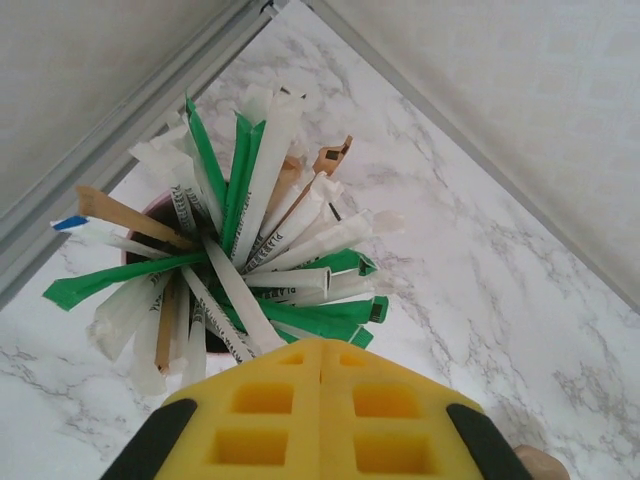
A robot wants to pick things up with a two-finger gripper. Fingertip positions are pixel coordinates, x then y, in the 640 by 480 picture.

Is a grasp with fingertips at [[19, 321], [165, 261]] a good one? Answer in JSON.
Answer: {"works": true}

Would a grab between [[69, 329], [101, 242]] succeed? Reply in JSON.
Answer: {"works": true}

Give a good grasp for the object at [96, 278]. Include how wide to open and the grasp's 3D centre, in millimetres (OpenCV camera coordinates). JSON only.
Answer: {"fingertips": [[88, 258], [104, 321]], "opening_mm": 28, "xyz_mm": [-94, 22, 165]}

